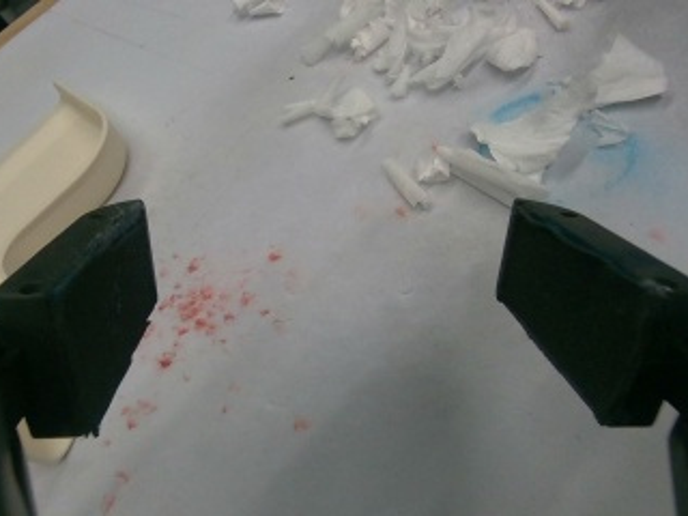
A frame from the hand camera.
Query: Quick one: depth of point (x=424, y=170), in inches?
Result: 6.5
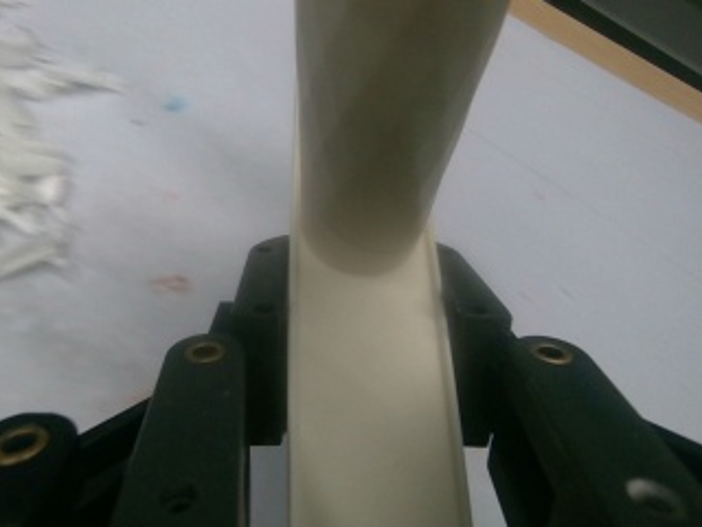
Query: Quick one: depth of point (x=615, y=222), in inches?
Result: 11.3
